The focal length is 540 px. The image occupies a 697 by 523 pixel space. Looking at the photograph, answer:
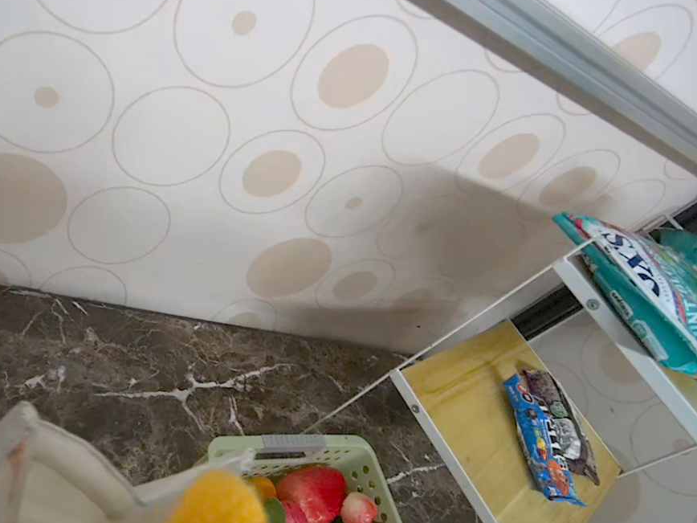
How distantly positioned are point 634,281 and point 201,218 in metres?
0.35

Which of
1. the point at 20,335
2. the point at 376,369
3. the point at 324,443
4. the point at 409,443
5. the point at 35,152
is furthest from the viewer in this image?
the point at 376,369

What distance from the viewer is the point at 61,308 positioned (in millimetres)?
503

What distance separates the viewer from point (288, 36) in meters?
0.42

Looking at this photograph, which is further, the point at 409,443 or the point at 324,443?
the point at 409,443

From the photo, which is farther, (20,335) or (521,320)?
(521,320)

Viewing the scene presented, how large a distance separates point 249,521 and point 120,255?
498mm

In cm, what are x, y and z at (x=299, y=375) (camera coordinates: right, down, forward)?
(-6.7, 13.9, 70.9)

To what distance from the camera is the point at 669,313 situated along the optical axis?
17.88 inches

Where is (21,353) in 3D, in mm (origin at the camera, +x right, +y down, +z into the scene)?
(-305, 82, 444)

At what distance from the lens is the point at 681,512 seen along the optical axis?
798mm

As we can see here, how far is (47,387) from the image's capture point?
44.6 centimetres

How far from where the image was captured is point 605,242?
1.548ft

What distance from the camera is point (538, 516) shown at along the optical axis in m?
0.57

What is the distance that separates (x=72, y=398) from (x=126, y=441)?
65 millimetres

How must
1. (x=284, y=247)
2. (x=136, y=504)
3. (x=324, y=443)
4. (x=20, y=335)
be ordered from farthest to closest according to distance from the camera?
(x=284, y=247)
(x=324, y=443)
(x=20, y=335)
(x=136, y=504)

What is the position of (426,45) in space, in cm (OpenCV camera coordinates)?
(5.5, -16.2, 48.1)

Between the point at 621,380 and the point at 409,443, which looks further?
the point at 621,380

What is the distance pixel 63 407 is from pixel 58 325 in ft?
0.28

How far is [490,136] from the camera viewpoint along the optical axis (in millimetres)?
601

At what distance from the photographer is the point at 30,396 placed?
43.0 centimetres

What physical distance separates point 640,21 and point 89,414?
0.57 metres

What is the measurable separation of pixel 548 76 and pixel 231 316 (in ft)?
1.31
